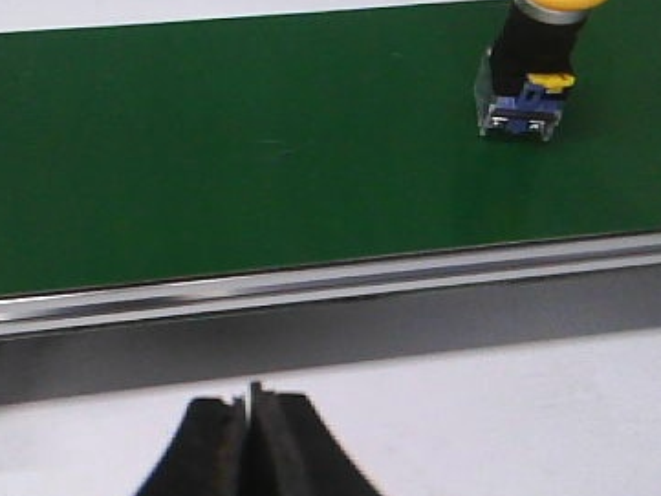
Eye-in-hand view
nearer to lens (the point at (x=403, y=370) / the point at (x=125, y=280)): the point at (x=125, y=280)
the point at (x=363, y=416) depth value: 37.4 centimeters
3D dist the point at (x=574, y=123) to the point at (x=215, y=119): 15.2 centimeters
